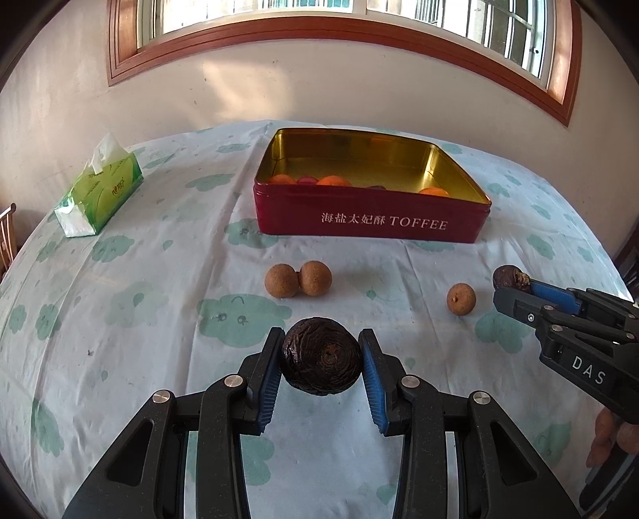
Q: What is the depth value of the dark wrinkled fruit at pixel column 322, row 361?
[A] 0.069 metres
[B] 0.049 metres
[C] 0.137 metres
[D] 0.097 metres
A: D
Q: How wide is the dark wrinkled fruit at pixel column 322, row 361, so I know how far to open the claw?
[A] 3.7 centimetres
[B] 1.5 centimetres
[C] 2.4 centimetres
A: A
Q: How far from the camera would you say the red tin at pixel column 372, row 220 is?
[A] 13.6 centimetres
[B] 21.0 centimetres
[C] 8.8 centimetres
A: B
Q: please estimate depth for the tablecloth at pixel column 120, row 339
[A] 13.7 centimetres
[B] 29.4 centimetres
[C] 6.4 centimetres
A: A
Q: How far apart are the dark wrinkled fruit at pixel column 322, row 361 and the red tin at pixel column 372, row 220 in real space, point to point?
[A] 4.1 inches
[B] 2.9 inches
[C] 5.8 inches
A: C
